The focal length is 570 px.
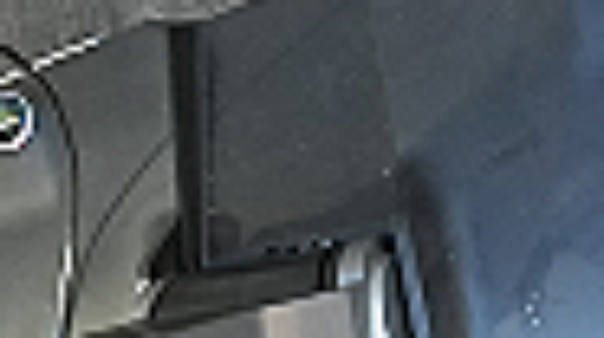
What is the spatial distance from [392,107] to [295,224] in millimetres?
123

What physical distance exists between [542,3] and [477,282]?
20.5 centimetres

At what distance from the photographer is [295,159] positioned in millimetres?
481

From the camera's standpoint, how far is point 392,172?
43.1cm

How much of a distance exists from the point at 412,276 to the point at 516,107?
141 mm

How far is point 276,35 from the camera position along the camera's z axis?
0.511 metres

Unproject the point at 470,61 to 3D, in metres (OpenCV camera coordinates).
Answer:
(0.126, -0.079, 0.417)

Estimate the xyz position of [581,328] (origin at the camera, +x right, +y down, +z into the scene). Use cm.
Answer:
(18.1, 10.2, 34.1)

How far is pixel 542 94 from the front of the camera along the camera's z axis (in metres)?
0.386

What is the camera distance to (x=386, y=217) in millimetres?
424

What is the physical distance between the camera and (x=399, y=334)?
35.0cm

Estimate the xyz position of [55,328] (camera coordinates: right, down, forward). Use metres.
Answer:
(-0.221, 0.145, 0.529)

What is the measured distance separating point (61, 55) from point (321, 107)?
0.264 m

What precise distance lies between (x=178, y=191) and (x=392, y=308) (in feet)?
0.769

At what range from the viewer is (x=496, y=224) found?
380mm

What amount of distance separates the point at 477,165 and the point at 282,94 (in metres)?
0.185

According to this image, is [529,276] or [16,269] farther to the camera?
[16,269]

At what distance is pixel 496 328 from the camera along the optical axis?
0.364 metres

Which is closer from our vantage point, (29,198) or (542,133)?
(542,133)

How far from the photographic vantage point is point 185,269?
49.0 cm

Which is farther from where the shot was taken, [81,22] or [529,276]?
[81,22]
